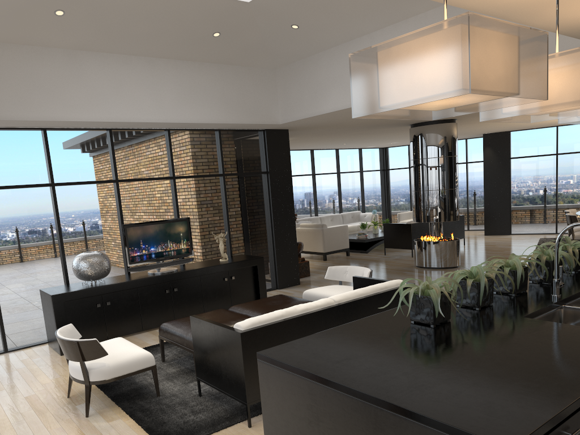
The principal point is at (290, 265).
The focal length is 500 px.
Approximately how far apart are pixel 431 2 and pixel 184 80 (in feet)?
10.8

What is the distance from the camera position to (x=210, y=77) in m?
7.02

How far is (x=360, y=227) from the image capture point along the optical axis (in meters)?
13.0

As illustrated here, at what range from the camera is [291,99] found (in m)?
7.51

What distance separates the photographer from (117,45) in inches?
237

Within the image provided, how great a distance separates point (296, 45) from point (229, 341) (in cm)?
466

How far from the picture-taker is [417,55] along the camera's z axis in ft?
5.84

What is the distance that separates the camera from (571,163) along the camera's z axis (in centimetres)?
1257

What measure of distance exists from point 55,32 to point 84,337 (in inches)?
139

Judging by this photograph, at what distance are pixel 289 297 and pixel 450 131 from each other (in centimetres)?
509

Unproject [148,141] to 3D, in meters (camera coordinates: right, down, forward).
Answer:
(-2.04, -1.79, 7.20)

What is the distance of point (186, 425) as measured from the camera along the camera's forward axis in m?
3.89

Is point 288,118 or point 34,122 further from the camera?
point 288,118

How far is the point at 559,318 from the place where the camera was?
2697 millimetres

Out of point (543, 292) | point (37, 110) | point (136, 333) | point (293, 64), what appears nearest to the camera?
point (543, 292)

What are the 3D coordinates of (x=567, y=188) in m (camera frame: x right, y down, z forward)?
(7.06, -1.94, 12.70)

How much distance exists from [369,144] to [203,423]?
1137 centimetres

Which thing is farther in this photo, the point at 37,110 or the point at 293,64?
the point at 293,64

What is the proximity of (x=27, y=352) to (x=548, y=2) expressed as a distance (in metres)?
6.36

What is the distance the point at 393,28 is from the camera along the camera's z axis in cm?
588

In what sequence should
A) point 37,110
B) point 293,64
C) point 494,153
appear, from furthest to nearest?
1. point 494,153
2. point 293,64
3. point 37,110

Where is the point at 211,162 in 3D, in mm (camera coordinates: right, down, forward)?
(-1233, -1621, 7857)

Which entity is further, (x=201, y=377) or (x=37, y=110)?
(x=37, y=110)
